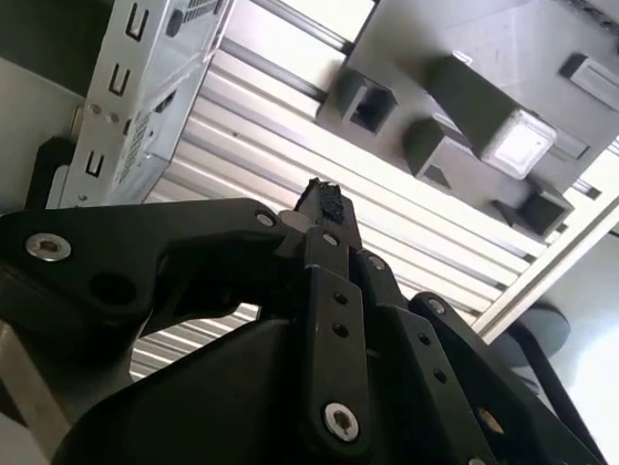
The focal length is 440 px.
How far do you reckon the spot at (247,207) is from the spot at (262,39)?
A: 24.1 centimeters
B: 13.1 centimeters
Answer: A
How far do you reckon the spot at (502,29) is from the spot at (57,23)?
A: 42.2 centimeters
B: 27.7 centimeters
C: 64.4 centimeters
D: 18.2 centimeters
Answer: B
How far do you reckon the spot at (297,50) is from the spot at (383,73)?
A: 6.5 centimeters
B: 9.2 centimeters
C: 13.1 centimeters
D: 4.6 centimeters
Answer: A
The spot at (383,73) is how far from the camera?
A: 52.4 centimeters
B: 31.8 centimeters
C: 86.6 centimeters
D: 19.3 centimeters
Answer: B
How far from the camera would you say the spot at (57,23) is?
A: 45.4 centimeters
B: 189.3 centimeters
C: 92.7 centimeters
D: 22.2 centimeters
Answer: D
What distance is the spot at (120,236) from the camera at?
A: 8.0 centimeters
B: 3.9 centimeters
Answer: A
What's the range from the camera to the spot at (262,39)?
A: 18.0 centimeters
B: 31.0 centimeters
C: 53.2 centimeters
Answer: B
